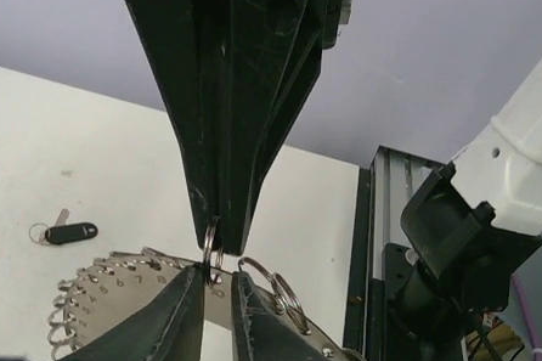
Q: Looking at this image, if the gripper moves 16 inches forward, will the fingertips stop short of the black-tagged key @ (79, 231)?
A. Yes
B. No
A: B
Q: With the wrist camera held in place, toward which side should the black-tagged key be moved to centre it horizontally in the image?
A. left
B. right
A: B
